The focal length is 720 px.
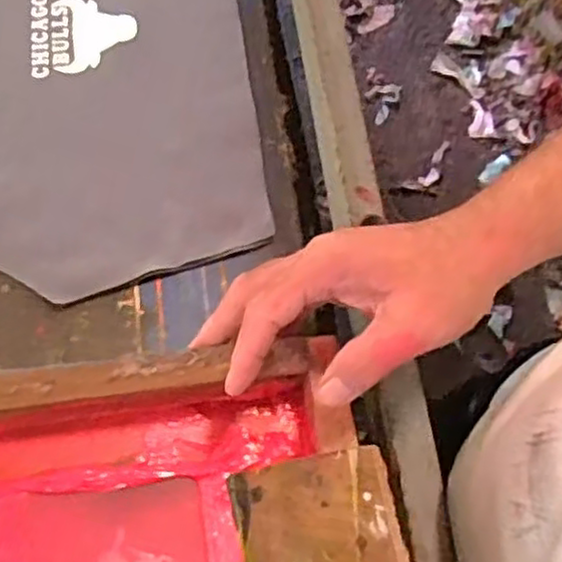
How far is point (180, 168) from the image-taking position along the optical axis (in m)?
0.542

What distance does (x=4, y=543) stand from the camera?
1.362 ft

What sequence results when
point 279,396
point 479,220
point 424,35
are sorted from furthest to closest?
point 424,35 > point 279,396 > point 479,220

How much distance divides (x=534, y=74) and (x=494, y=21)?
154mm

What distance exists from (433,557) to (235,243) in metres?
0.239

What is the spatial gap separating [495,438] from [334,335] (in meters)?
0.106

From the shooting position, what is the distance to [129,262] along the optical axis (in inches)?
19.70

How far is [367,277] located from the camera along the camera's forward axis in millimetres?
374

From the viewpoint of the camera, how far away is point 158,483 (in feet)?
1.429

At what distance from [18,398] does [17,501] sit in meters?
0.072

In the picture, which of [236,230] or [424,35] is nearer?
[236,230]

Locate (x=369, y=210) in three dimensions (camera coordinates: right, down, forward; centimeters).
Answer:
(6.3, -5.2, 54.9)

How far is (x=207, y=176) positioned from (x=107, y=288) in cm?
12.0

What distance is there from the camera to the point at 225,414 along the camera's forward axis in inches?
17.34

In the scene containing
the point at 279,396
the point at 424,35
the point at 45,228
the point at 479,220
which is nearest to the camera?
the point at 479,220

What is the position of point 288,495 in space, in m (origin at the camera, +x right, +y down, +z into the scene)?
(0.002, 0.120, 0.405)

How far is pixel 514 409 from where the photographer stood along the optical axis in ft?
1.393

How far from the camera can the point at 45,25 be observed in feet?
1.831

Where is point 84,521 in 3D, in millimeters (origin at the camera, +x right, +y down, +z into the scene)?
(-121, 148, 427)

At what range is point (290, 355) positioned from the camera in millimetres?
438

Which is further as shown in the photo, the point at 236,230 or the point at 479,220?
the point at 236,230

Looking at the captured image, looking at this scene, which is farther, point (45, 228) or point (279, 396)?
point (45, 228)

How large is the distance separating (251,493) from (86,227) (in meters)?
0.226
